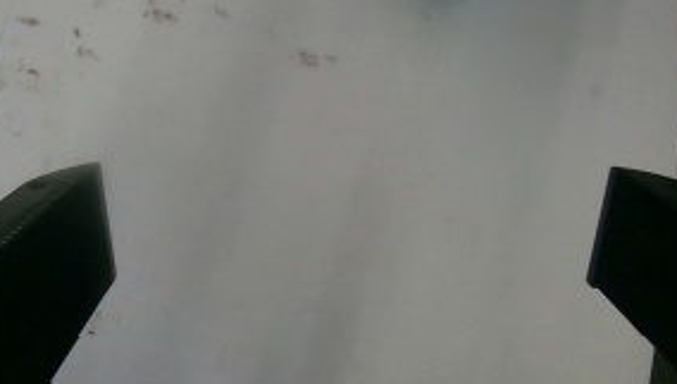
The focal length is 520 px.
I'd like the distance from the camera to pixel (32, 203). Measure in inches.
3.0
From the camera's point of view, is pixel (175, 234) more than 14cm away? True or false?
True.
